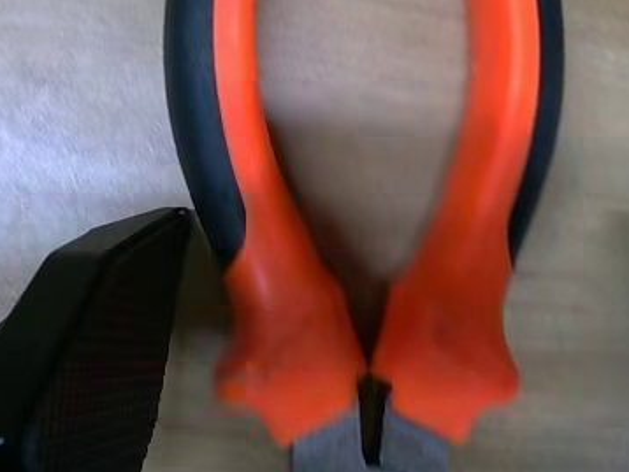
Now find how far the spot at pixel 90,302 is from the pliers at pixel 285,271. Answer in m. 0.029
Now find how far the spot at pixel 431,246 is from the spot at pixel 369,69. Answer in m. 0.031
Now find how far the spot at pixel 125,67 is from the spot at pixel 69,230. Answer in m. 0.026
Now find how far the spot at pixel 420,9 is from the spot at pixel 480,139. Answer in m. 0.027
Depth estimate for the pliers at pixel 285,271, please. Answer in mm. 93
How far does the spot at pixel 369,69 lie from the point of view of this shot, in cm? 10.9
